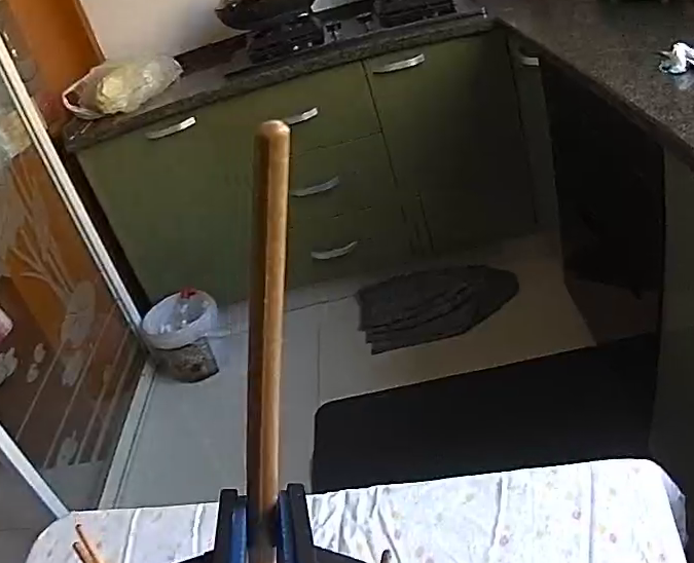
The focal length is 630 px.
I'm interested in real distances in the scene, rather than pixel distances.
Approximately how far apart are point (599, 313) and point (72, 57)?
1.78 meters

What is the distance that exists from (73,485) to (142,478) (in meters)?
0.25

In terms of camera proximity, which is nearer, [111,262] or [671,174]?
[671,174]

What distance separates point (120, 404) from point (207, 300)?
0.42 metres

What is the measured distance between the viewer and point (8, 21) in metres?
1.55

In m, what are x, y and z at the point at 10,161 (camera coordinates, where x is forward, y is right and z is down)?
(1.456, -0.851, -0.333)

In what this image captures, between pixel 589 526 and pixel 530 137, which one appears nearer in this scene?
pixel 589 526

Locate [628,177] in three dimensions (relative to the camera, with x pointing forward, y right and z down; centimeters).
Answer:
(102.5, 49.5, -19.1)

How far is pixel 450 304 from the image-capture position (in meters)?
1.91

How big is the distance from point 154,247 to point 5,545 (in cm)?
101.9

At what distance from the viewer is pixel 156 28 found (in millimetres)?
2066

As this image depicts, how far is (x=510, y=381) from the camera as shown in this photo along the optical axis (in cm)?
157.4

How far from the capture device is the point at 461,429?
1479 mm

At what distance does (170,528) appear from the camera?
0.53 meters

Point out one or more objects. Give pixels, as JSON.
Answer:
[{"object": "wooden chopstick", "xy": [267, 339]}]

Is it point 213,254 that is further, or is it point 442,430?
point 213,254

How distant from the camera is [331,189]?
185.7cm

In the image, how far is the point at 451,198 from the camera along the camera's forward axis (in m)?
1.89
